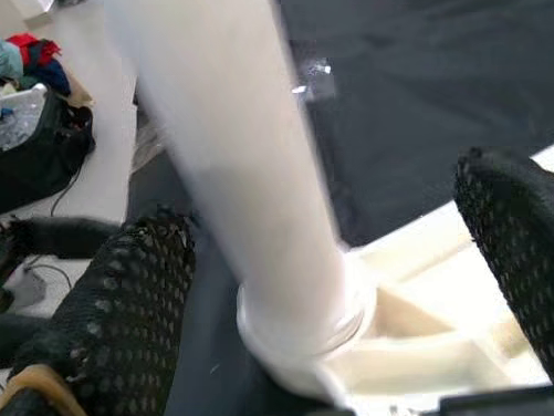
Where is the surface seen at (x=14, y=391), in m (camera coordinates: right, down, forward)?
(-0.037, 0.026, 0.064)

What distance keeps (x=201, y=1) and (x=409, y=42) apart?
397mm

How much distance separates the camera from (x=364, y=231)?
27.1cm

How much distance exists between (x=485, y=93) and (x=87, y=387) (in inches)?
14.73

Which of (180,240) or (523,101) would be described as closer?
(180,240)

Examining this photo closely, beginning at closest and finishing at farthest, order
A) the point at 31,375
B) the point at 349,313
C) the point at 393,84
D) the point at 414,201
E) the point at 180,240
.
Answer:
the point at 31,375, the point at 180,240, the point at 349,313, the point at 414,201, the point at 393,84

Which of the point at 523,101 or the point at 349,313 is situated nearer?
the point at 349,313

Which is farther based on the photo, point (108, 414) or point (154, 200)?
point (154, 200)

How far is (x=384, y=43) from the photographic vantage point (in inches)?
17.58

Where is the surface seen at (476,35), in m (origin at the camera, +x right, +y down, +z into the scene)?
(0.197, -0.170, 0.434)

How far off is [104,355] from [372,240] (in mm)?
215

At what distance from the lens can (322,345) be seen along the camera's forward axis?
16.4cm

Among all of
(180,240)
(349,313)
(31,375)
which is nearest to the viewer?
(31,375)

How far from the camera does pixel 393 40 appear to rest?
44.8 cm

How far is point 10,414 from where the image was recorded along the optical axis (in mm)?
62

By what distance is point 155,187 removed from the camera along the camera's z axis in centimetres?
32.5

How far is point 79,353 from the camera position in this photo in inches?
2.50

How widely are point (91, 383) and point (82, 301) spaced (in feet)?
0.040

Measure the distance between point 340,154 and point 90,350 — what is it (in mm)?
279

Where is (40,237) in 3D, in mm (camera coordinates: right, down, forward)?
(-142, 17, 270)

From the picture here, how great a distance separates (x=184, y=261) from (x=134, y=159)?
28.7 cm

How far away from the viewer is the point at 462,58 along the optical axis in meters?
0.405

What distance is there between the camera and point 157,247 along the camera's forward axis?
0.287ft
